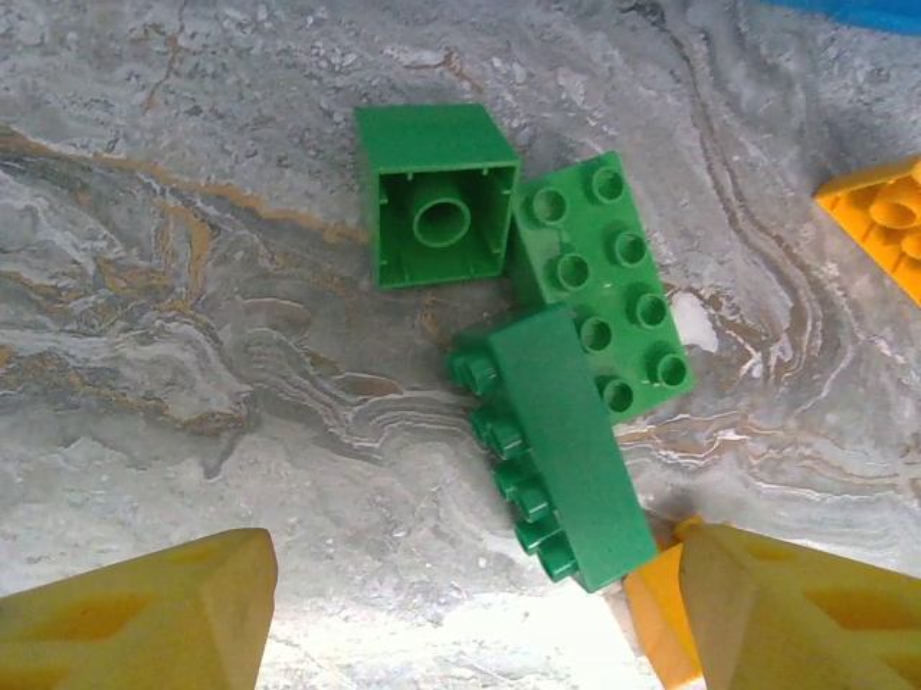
Along the gripper's forward direction, how far do the fingertips have left to the green lego @ (x=436, y=164)? Give it in millimeters. 50 mm.
What horizontal-and-vertical displacement aligns the gripper with the green lego @ (x=436, y=164)? Give it in millimeters. 8 mm to the left, 56 mm up.
In the direction the gripper is pointing, how far off is the green brick @ (x=580, y=255)? Give it in millimeters. 59 mm.
hmm, the green brick @ (x=580, y=255)... left of my hand or right? Right.
